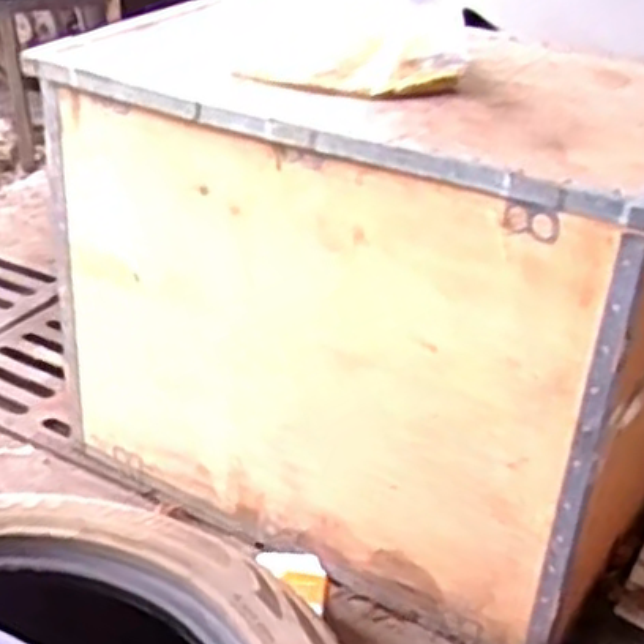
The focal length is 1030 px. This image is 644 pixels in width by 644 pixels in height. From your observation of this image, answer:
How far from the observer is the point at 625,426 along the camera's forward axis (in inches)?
44.96

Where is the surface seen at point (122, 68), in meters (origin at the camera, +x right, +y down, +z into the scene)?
(-0.216, -0.272, 1.125)

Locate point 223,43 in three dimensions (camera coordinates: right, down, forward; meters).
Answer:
(-0.106, -0.298, 1.121)

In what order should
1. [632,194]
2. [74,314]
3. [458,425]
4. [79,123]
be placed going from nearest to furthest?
[632,194] → [458,425] → [79,123] → [74,314]

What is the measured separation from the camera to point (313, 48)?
1068 mm

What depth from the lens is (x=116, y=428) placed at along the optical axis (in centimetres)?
131.3

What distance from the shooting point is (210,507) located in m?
1.27

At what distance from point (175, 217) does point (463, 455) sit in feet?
1.28

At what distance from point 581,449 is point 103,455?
2.201 ft

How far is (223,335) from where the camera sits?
1.13 metres

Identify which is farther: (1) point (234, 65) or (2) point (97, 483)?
(2) point (97, 483)

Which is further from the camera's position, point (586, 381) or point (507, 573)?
point (507, 573)

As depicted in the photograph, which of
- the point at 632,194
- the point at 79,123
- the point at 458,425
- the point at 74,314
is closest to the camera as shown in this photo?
the point at 632,194

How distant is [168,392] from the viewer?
122.3 centimetres

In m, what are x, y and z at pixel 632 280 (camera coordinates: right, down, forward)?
(0.248, -0.033, 0.829)

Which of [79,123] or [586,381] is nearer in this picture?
[586,381]

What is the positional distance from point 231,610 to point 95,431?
0.54 m

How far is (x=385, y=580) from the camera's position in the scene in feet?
3.77

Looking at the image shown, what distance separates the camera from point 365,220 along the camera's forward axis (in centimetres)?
96.8

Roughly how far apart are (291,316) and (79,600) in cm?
35.8

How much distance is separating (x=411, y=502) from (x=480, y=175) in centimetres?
38.2

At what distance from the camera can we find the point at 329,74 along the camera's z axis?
3.392ft

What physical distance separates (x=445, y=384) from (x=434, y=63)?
32.5 cm
